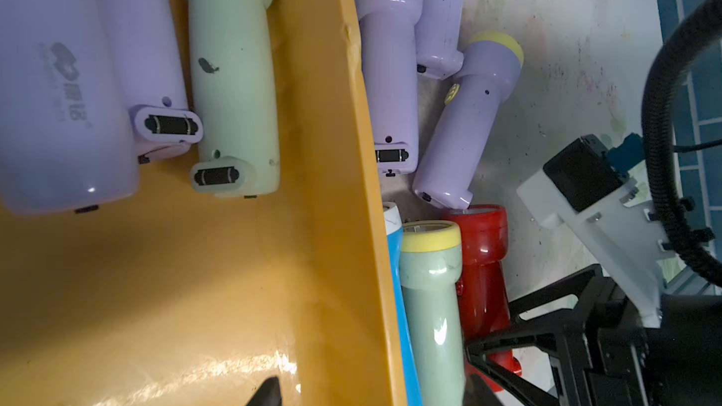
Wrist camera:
Are the robot's fingers to the left of the lilac flashlight at x=487, y=76?
A) Yes B) No

A

which way to slide the red flashlight at x=484, y=226 so it lines up with the gripper, left or right in the photo?
A) right B) left

B

In the picture, does the path from the lilac flashlight at x=487, y=76 to the red flashlight at x=484, y=226 go down or up?
A) up B) down

B

Does moving the gripper forward 70 mm result in the fingertips stopping short of the red flashlight at x=484, y=226?
A) Yes B) No

A

Hey, if I nudge the gripper 120 mm forward, are the fingertips going to end up short of the lilac flashlight at x=487, y=76?
A) No B) Yes

B

